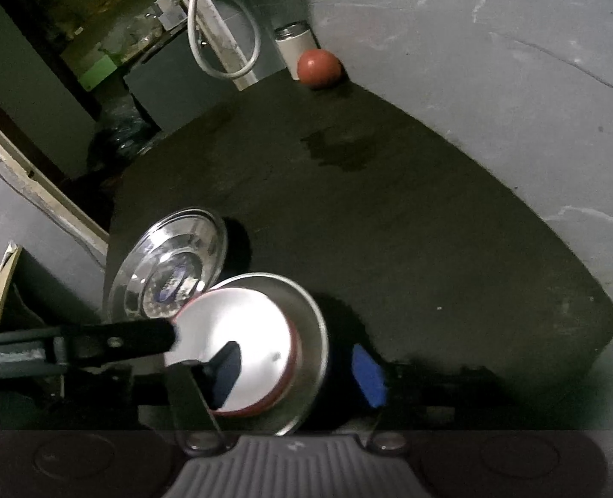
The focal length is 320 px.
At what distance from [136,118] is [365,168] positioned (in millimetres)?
1740

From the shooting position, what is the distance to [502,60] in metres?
0.177

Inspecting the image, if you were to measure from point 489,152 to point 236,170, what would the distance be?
1.057 feet

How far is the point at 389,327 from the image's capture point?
9.02 inches

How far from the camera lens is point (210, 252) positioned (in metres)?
0.314

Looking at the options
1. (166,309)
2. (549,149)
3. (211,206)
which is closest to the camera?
(549,149)

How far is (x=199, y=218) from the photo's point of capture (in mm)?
343

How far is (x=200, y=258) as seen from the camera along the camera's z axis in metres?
0.330

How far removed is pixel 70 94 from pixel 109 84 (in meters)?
0.280

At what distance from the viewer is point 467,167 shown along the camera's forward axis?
288mm

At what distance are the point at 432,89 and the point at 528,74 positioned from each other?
143mm

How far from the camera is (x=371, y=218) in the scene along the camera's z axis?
0.295m

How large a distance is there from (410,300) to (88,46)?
225.4 centimetres

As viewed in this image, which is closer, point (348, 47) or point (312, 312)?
point (312, 312)

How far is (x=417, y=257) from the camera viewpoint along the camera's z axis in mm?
253

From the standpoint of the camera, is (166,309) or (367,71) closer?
(166,309)

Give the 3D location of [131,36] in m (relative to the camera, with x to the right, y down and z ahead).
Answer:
(-1.063, -1.351, 1.433)

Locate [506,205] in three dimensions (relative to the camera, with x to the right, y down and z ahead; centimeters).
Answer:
(18.2, -4.3, 24.8)

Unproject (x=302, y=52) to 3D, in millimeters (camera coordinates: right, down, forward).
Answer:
(-5, -354, 496)

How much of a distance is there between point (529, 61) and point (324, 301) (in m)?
0.251

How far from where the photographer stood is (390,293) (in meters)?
0.245

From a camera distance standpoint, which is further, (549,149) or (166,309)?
(166,309)

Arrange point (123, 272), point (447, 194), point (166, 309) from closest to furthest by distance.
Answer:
point (447, 194) < point (166, 309) < point (123, 272)
